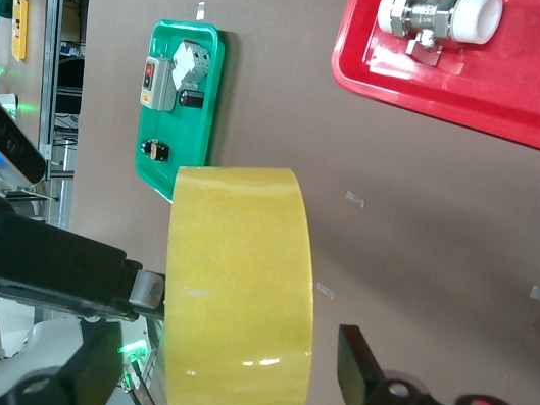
The red tray @ 514,88 lies to the gripper's right.
The gap from the gripper tips to the yellow roll @ 240,307 is around 1in.
Counting only the direction the gripper points, the red tray @ 514,88 is ahead of the jaw tips by 7in.
